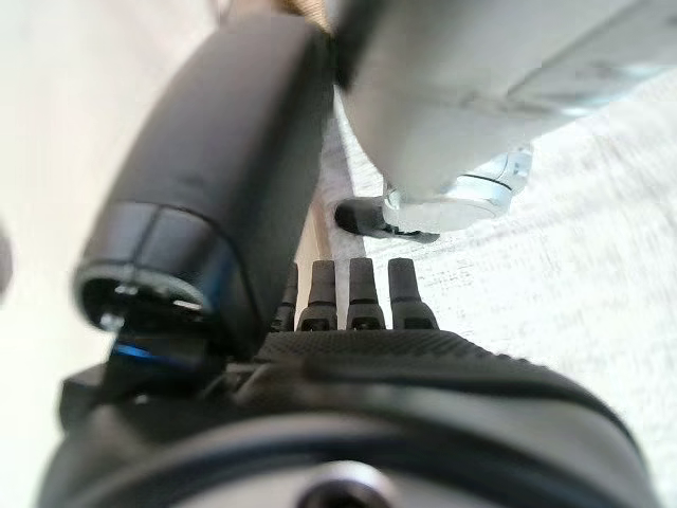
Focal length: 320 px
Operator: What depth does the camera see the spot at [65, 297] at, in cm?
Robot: 24.0 cm
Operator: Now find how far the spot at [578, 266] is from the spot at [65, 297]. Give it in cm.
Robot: 70.4 cm
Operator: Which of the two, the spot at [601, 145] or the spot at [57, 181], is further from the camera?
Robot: The spot at [601, 145]
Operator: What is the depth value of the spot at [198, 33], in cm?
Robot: 34.9 cm
